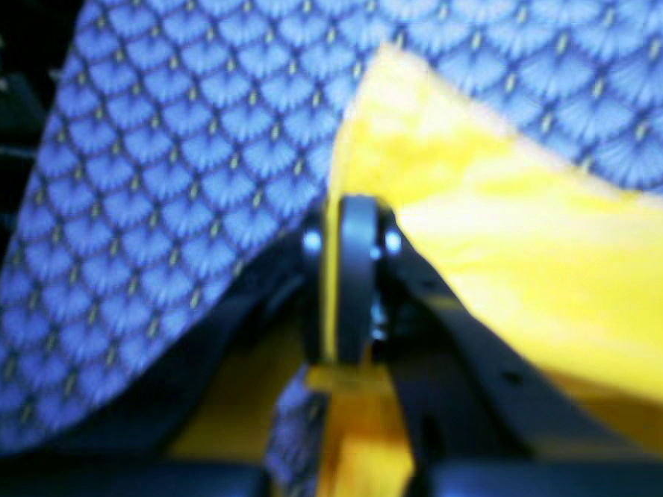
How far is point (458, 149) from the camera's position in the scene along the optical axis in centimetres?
18.7

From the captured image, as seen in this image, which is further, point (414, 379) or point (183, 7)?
point (183, 7)

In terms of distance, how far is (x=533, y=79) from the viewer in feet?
0.639

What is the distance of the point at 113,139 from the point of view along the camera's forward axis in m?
0.249

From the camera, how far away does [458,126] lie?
0.190 meters

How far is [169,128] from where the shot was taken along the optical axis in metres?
0.241

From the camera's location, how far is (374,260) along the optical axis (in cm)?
9.5

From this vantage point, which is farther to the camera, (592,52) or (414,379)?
(592,52)

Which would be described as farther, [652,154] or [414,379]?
[652,154]

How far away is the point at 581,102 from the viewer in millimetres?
187

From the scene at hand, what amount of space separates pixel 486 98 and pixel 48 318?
0.267 metres

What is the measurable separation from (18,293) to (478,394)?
10.84 inches

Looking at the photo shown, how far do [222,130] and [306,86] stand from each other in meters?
0.054

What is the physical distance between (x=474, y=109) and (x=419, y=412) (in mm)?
159

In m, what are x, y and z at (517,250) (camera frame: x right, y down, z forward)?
(0.081, 0.001, 0.175)

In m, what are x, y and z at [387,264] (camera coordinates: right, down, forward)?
(0.013, 0.004, 0.094)

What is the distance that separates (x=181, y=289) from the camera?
0.722 feet
